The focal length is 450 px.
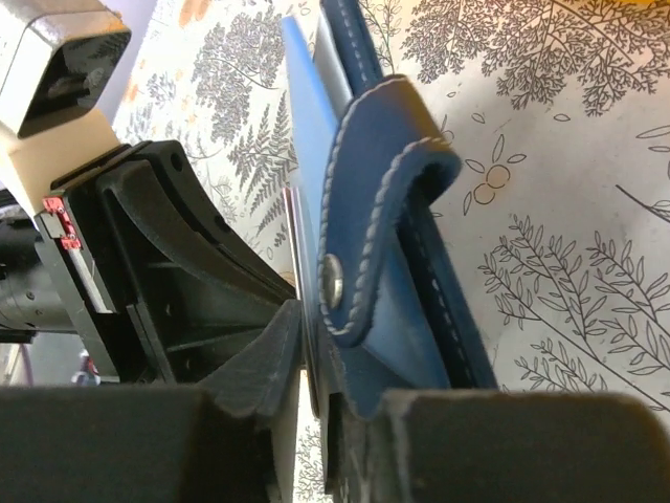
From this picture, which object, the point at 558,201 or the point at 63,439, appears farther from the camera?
the point at 558,201

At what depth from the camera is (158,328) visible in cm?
18.0

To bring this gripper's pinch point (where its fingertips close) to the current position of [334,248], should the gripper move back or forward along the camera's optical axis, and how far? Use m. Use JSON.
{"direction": "back", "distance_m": 0.065}

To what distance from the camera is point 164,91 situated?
458 millimetres

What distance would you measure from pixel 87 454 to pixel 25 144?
0.501 feet

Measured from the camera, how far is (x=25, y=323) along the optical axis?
192mm

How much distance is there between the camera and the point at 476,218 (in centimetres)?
17.8

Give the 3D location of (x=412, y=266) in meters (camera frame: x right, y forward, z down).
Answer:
(0.014, 0.083, 0.003)

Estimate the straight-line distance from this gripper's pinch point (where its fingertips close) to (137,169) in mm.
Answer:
82

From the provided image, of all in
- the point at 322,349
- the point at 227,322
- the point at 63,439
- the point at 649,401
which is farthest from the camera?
the point at 227,322

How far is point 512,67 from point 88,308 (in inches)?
7.37

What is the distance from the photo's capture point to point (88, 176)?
0.154 meters

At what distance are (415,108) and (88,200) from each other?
12.5cm

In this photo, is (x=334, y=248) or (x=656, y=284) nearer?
(x=334, y=248)

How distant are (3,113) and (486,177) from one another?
0.554 feet

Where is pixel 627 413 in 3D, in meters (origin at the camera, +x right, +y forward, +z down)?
(0.021, 0.033, 0.012)

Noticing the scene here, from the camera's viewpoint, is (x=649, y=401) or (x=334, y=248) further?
(x=649, y=401)

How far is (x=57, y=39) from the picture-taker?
0.417 ft

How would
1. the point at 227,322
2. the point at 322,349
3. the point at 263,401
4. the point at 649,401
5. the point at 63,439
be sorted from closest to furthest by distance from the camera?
the point at 63,439 < the point at 263,401 < the point at 322,349 < the point at 649,401 < the point at 227,322

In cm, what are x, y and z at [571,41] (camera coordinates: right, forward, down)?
(8.3, 16.5, -7.4)

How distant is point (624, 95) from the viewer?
0.488 feet

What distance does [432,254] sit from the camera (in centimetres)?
8.1

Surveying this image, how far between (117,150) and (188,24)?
325 millimetres

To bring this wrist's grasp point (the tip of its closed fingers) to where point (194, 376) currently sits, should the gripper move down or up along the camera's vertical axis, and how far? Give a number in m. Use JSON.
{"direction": "down", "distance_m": 0.036}

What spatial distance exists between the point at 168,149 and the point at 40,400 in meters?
0.167

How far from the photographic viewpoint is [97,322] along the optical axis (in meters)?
0.170

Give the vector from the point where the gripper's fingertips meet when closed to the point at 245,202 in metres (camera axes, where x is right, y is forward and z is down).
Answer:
(-0.052, 0.154, -0.053)
